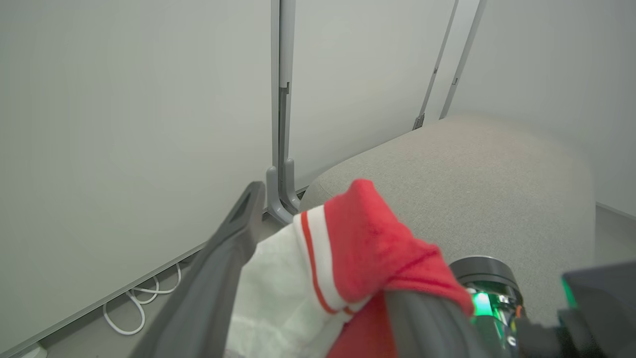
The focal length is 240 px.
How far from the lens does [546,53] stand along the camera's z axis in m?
1.01

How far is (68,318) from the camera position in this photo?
1.670 ft

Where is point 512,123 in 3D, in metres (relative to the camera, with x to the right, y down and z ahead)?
(0.872, -0.221, 1.058)

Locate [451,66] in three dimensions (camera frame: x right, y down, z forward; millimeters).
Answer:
(757, -597, 1347)

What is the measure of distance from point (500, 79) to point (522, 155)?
2.258 ft

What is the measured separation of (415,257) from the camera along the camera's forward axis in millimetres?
68

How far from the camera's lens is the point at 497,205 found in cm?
49.6

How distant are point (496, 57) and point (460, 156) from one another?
88.1 centimetres

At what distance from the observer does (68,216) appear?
0.44m

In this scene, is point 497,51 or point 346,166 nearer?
point 346,166

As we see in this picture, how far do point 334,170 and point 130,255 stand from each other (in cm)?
53.5

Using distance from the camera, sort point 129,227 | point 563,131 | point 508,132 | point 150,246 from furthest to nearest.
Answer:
point 563,131 → point 508,132 → point 150,246 → point 129,227

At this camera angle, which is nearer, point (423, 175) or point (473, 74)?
point (423, 175)

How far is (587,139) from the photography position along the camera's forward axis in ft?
3.19

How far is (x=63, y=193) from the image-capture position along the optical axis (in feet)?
1.38

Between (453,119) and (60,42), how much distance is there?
3.849 feet

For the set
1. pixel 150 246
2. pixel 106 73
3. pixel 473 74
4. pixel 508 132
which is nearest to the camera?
pixel 106 73

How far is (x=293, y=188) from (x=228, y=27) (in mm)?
559

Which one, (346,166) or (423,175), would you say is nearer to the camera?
(423,175)

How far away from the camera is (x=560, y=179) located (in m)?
0.63

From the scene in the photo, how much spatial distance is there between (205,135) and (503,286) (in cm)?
60.5

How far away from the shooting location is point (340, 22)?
734mm

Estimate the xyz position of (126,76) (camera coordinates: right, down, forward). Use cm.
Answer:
(-34.3, -17.2, 42.1)
